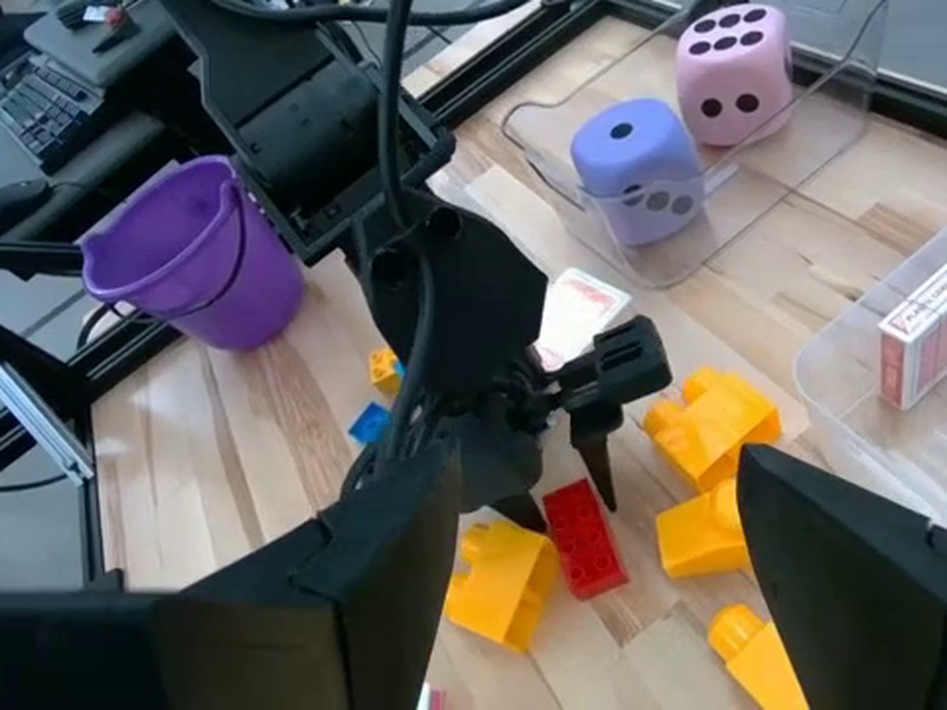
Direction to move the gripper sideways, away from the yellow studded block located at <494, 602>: right.
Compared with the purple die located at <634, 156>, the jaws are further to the left in the image.
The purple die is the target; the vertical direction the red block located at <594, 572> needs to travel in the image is up.
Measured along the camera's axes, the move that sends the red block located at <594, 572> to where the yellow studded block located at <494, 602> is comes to 57 mm left, 16 mm down and 4 mm back.
